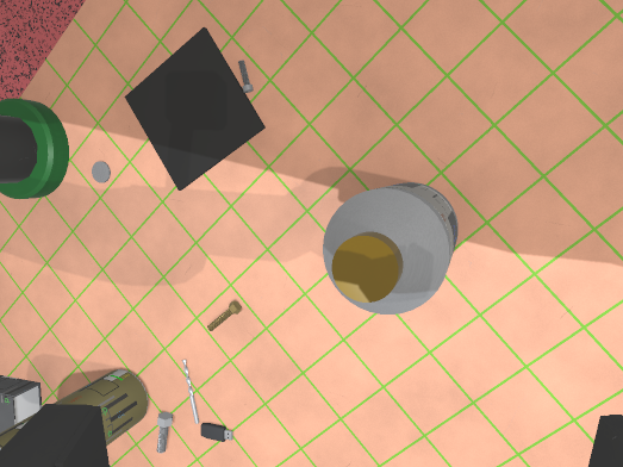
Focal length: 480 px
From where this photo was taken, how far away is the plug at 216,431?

The distance from the camera to the plug at 216,431 is 41.8 cm.

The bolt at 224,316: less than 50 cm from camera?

Yes.

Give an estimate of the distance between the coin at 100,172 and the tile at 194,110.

Measured point to point, the coin at 100,172 and the tile at 194,110 are 11.1 cm apart.

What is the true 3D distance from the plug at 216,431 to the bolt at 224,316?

The vector from the plug at 216,431 to the bolt at 224,316 has a length of 10.5 cm.

